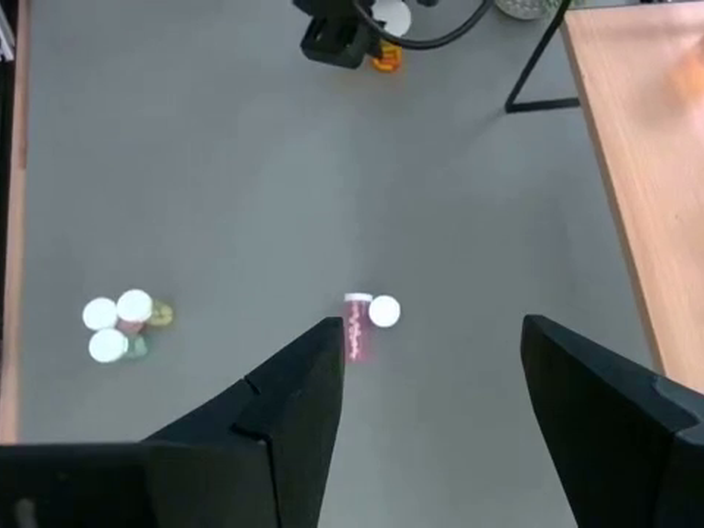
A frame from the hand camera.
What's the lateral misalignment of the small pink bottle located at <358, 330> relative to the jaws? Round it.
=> left 5 cm
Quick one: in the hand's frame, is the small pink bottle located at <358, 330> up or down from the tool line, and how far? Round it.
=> down 16 cm
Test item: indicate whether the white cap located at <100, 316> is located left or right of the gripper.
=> left
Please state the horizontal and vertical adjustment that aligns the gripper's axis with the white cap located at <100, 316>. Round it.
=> left 25 cm, down 12 cm
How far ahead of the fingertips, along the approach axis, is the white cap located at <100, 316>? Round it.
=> 25 cm
